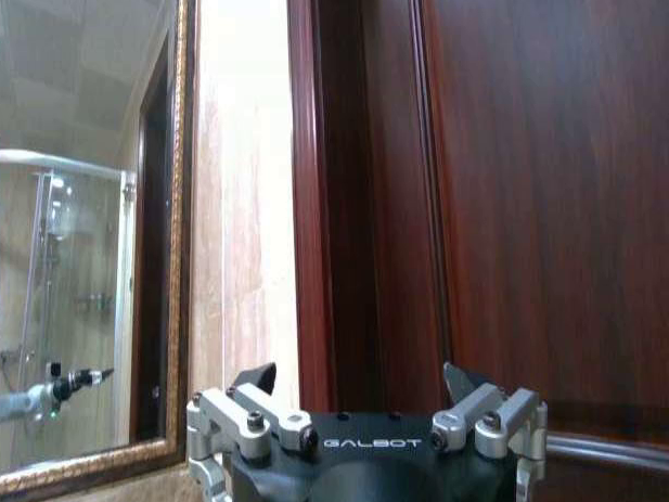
- pixel <506, 354> depth (from camera): 40.9cm.
- pixel <639, 324> distance from viewpoint: 31.6cm.
- measured depth of pixel <420, 278>: 51.1cm.
- pixel <506, 354>–pixel <249, 111> distance: 69.5cm.
- distance from camera to pixel <565, 340>: 36.2cm.
